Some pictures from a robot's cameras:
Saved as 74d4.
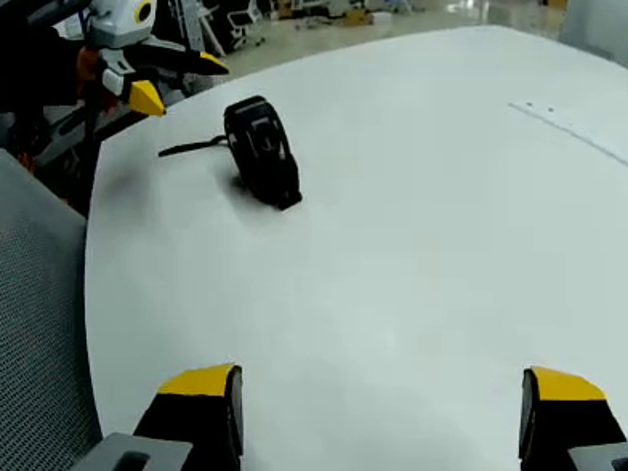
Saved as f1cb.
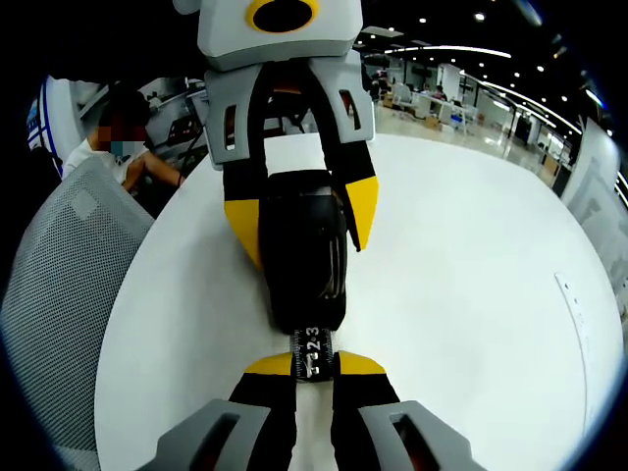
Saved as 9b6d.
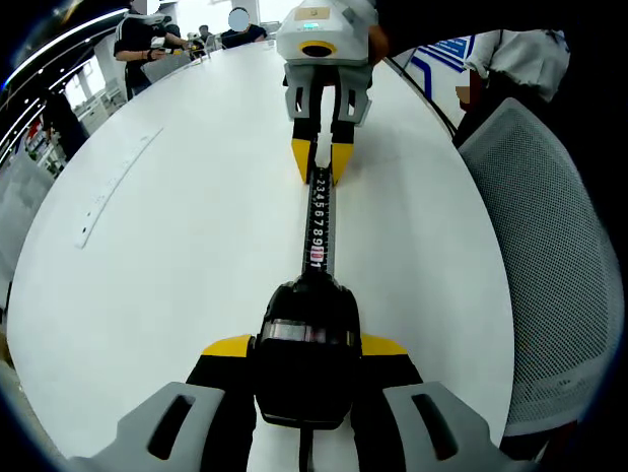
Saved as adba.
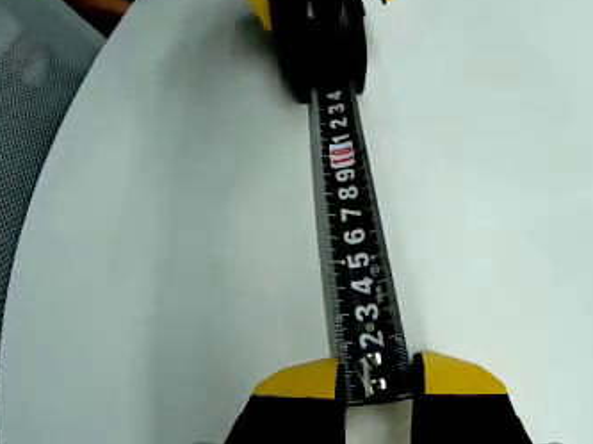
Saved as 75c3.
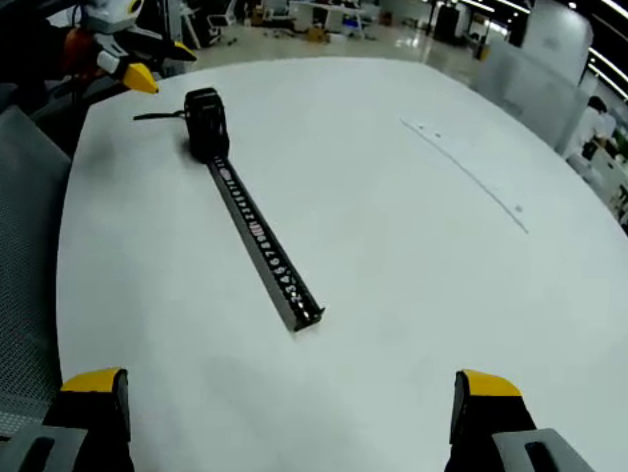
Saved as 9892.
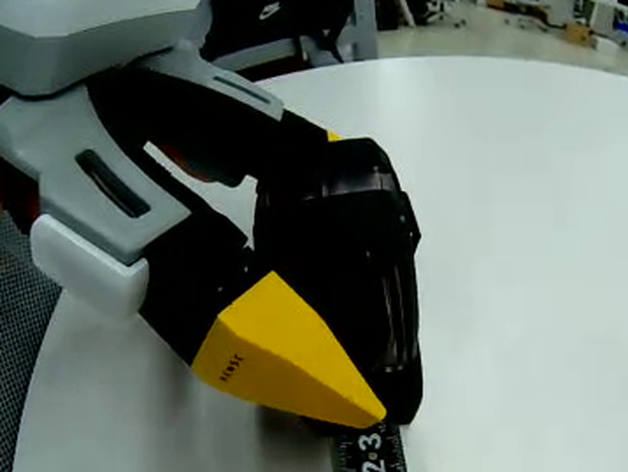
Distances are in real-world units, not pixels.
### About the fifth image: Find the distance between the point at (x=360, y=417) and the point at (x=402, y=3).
Roughly 621.3 centimeters.

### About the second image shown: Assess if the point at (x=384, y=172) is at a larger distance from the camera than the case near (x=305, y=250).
yes

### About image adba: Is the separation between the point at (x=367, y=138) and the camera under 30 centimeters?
yes

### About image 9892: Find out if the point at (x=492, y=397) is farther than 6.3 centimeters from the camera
yes

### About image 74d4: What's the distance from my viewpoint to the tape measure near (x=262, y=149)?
The camera is 28.9 centimeters from the tape measure near (x=262, y=149).

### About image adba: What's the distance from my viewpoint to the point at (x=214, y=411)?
It's about 13.8 centimeters away.

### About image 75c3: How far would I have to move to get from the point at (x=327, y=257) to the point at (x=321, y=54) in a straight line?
It comes to 359.8 centimeters.

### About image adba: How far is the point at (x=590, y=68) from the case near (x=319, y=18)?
It comes to 16.9 centimeters.

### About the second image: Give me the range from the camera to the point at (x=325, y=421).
Somewhere near 9.7 centimeters.

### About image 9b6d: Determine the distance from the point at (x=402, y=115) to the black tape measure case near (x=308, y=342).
My estimate is 42.6 centimeters.

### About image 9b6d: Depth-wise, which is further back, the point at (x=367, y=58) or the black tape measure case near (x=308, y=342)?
The point at (x=367, y=58) is further.

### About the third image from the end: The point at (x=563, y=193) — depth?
About 13.8 centimeters from the camera.

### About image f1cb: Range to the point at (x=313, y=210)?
It's 9.6 centimeters away.

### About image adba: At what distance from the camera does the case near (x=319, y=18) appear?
Maybe 16.4 centimeters.

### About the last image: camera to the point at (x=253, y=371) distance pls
Its depth is about 8.6 centimeters.

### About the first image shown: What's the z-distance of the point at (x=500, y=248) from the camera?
Estimated at 23.7 centimeters.

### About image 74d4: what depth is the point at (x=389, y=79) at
The point at (x=389, y=79) sits about 51.2 centimeters away.

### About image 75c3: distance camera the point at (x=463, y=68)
Somewhere near 389.6 centimeters.

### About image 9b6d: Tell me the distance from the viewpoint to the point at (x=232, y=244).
I'd say 19.3 centimeters.

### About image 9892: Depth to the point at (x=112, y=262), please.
It's 7.7 centimeters away.

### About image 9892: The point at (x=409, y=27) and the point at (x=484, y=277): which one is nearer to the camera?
Closer: the point at (x=484, y=277)

